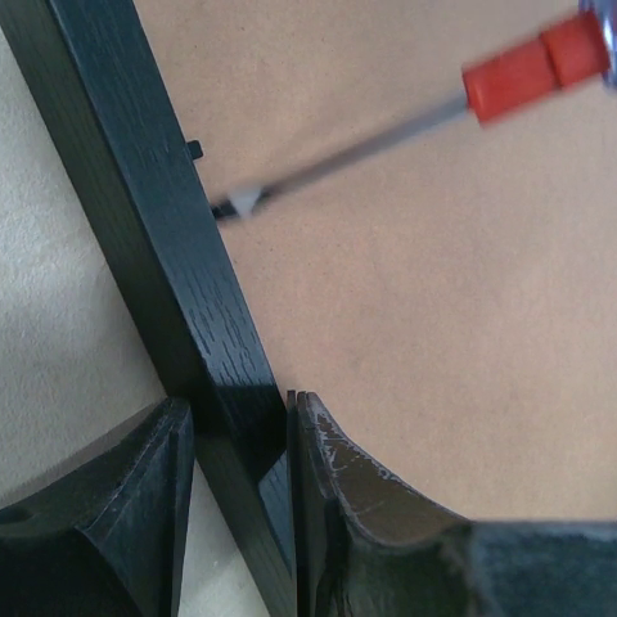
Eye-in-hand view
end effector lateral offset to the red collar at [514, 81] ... 5.1 centimetres right
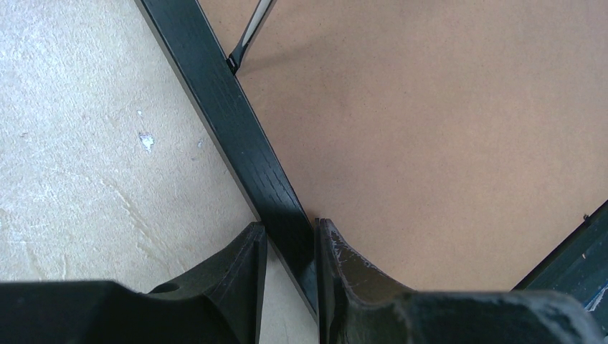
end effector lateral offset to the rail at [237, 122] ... 2.2 centimetres left
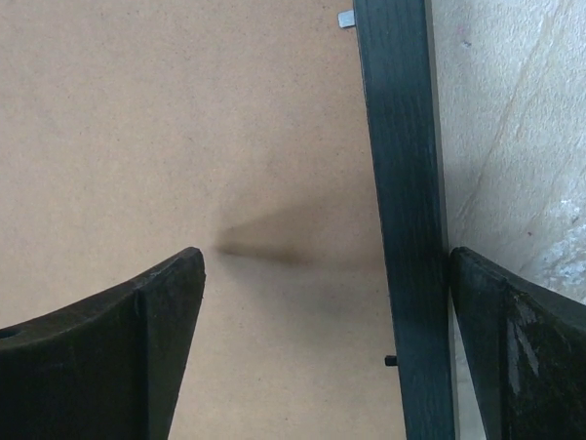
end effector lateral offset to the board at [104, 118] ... 8.2 centimetres left
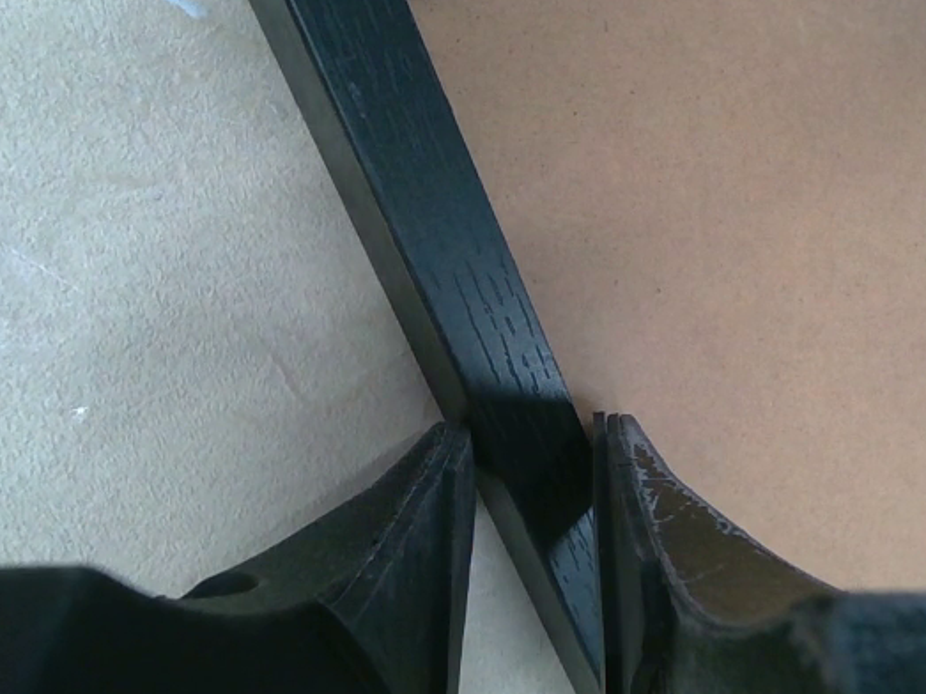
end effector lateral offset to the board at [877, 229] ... 8.3 centimetres right
